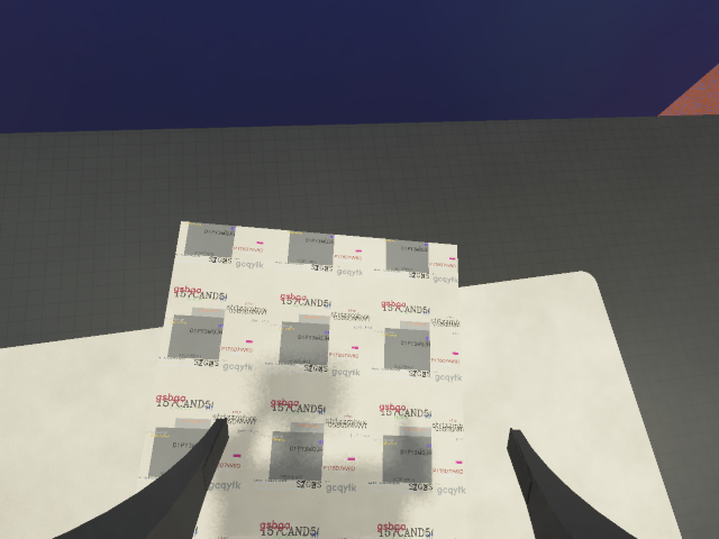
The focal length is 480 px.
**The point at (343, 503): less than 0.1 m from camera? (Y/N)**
N

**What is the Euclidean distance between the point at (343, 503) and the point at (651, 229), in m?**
0.335 m

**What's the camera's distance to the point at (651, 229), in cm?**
41.4 cm

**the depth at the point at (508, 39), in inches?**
27.9 in

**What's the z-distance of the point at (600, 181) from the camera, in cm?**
42.3 cm

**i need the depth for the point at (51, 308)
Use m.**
0.325 m

